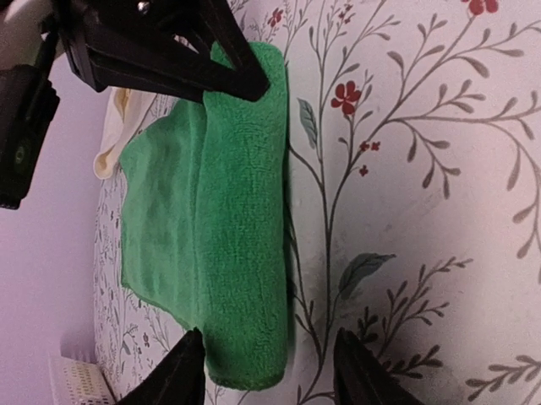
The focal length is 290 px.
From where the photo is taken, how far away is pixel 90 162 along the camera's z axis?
496 millimetres

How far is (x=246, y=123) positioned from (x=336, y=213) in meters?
0.053

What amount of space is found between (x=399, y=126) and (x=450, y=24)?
0.156ft

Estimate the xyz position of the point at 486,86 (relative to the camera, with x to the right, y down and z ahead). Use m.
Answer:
(0.072, -0.037, 0.072)

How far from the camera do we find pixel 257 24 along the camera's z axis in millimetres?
171

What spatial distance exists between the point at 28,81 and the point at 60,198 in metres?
0.502

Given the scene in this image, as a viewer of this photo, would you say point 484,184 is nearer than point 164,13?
Yes

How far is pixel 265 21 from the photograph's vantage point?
0.165 meters

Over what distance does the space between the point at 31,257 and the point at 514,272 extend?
64.6 cm

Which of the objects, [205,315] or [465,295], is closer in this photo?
[465,295]

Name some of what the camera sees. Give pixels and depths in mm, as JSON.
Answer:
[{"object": "white basket", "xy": [75, 384], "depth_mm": 331}, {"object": "cream-white towel", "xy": [115, 143], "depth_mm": 389}]

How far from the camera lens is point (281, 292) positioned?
0.359 ft

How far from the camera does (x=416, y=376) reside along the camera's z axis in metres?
0.077

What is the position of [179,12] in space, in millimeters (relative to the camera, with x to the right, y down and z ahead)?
(-47, -98, 125)

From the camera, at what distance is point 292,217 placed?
0.424 feet

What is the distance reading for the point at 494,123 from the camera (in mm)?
70

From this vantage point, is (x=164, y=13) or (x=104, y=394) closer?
(x=164, y=13)

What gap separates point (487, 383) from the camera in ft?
0.193
